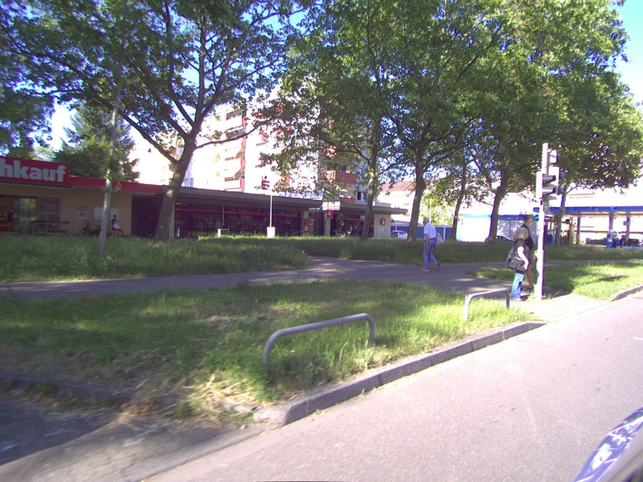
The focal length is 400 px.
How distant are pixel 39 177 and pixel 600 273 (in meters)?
27.8

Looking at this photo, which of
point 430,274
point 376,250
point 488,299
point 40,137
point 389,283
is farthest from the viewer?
point 40,137

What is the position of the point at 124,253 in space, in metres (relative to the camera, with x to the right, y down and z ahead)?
(-5.33, 0.33, 10.54)

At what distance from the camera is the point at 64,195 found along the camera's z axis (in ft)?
83.5

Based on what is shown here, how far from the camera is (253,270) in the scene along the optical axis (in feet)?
35.7

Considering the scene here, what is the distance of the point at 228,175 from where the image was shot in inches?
2142

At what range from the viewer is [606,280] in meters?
12.3

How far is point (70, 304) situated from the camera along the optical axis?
5768 millimetres

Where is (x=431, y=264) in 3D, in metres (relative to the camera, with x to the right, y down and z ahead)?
(4.14, 0.86, 15.39)

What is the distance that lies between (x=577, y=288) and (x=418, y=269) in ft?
14.2

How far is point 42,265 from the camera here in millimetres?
8228

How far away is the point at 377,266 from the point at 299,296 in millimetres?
6680

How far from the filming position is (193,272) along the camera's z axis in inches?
385

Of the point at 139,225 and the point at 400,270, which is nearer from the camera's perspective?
the point at 400,270

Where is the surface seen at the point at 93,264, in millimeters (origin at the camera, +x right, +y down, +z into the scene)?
(-5277, 516, 8959)

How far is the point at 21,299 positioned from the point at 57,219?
2329 cm

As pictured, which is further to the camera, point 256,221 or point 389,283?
point 256,221

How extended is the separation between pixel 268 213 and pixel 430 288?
2960 centimetres

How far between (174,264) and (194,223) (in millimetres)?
23670

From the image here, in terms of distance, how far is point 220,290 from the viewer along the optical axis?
7.71 metres

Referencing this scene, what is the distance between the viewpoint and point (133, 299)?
6211 mm

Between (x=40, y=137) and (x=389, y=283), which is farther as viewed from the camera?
(x=40, y=137)

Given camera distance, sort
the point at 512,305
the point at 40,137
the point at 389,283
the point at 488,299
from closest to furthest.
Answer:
the point at 512,305 < the point at 488,299 < the point at 389,283 < the point at 40,137
